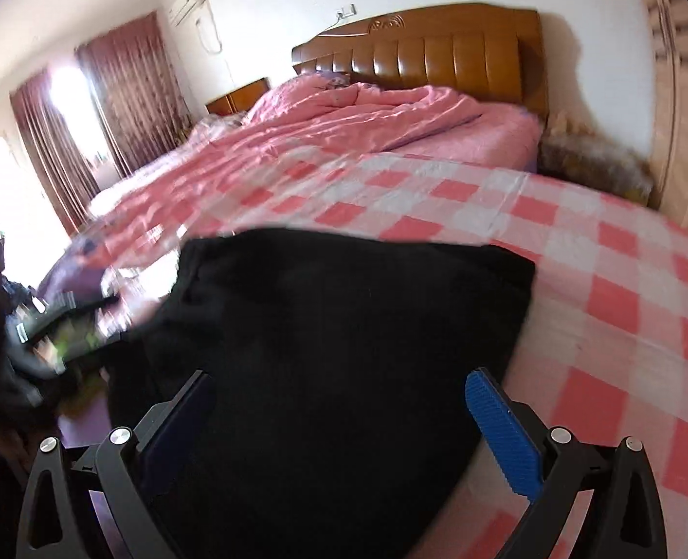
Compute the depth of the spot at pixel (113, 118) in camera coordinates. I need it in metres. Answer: 2.653 m
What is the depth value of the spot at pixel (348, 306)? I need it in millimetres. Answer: 182 mm
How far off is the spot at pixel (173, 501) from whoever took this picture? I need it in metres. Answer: 0.107 m
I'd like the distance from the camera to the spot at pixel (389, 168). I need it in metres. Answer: 0.454 m
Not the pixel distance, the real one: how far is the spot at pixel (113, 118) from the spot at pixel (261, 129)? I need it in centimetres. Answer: 341.0 cm
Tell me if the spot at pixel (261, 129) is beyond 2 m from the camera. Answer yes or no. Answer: No
